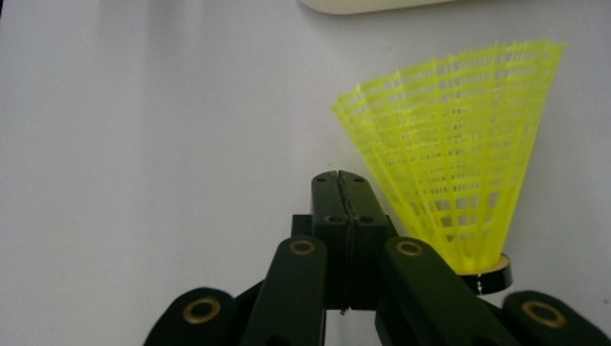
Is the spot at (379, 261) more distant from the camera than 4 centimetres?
yes
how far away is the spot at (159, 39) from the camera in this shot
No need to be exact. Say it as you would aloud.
sixteen centimetres
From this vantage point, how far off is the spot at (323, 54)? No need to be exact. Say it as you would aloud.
fourteen centimetres
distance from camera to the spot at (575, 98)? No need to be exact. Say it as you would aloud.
twelve centimetres
